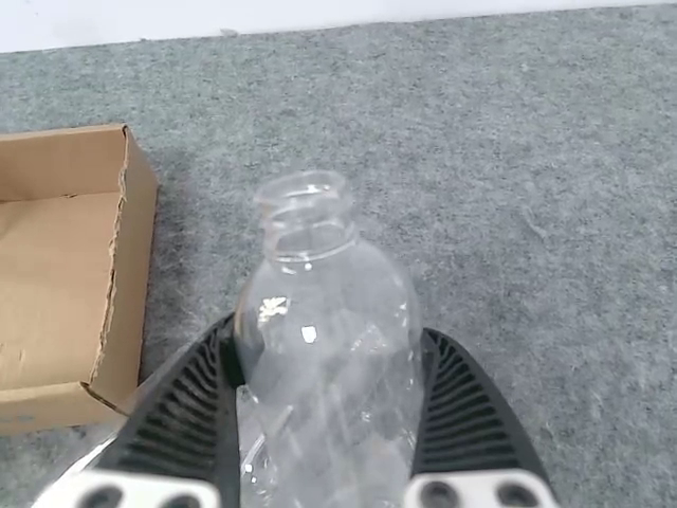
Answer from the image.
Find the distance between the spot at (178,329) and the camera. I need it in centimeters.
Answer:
Approx. 26.4 centimeters.
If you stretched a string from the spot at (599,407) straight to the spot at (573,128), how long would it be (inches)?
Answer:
Approx. 7.3 inches.
